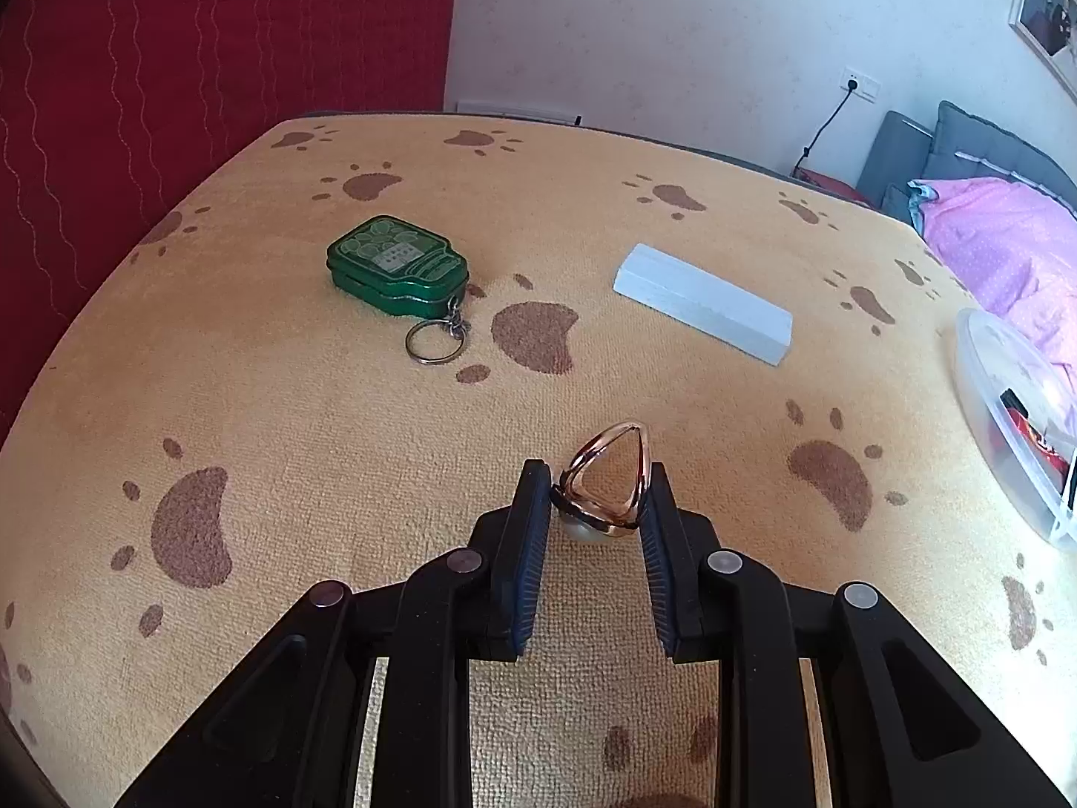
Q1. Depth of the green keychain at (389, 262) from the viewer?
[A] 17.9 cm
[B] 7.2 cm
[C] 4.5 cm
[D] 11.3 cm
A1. [A]

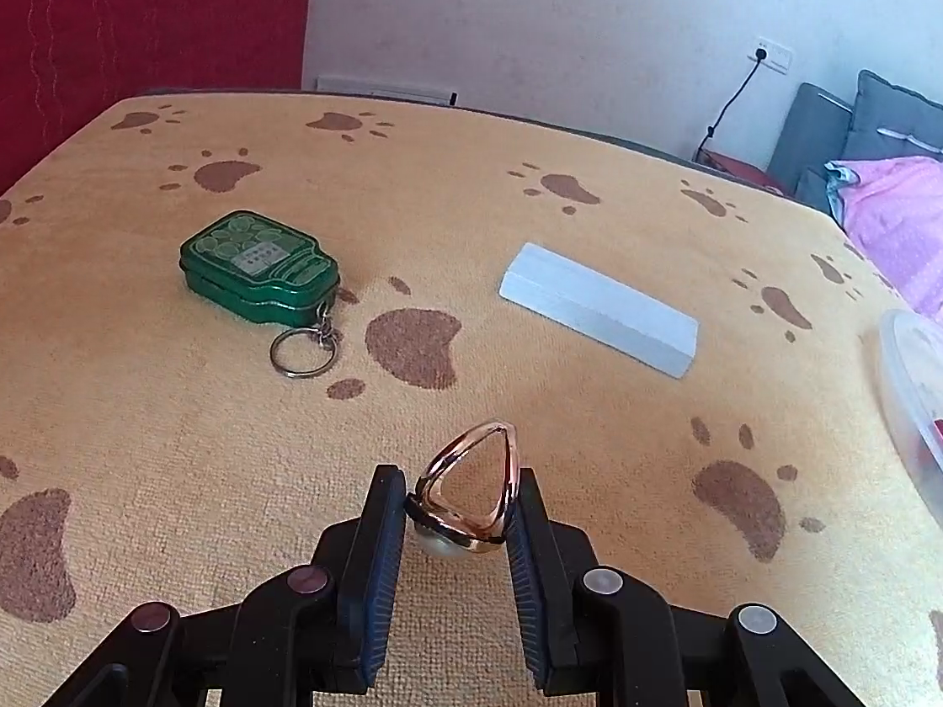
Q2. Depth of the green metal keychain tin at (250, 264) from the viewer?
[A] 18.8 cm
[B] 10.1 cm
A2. [A]

